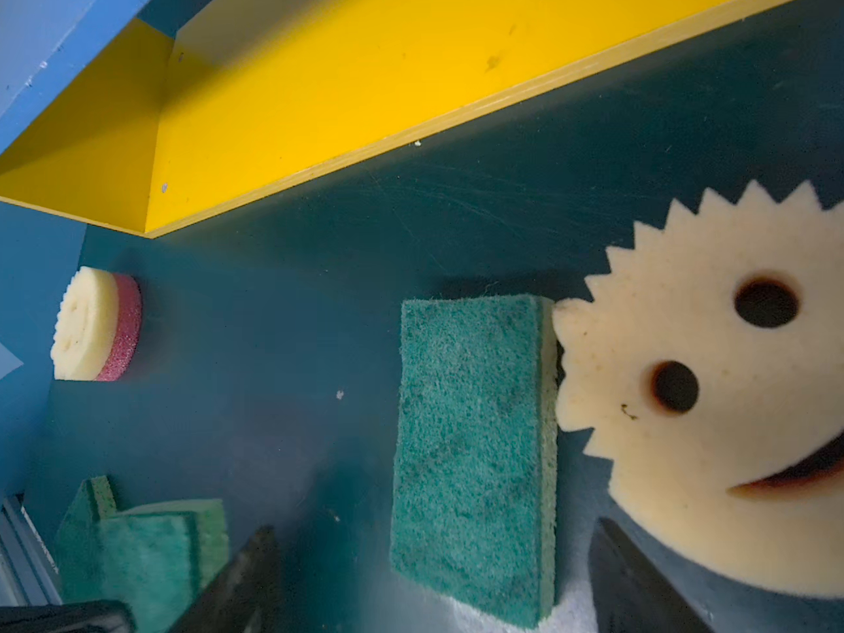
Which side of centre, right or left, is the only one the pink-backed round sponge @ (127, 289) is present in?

Left.

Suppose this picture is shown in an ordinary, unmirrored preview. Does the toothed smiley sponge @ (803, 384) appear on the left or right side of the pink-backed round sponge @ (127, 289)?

Right.

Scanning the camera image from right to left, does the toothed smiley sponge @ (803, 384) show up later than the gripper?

No.

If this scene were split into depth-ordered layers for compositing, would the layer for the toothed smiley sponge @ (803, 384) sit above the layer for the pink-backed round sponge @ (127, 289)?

Yes.

